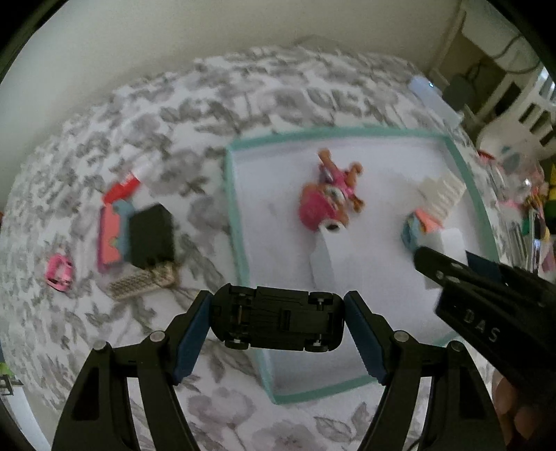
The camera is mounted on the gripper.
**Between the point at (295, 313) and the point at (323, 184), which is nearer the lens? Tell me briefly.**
The point at (295, 313) is closer.

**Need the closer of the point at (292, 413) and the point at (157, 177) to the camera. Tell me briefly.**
Closer: the point at (292, 413)

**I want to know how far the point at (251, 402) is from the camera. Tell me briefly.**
Approximately 15.4 centimeters.

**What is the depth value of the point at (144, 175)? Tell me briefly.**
21.0 centimeters from the camera.

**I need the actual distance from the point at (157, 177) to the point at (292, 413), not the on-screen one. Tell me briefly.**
My estimate is 29.0 centimeters.

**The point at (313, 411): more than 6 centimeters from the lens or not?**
yes

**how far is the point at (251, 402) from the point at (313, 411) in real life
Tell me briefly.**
Estimated: 5.9 centimeters.

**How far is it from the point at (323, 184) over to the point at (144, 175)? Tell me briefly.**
About 20.2 centimeters apart.

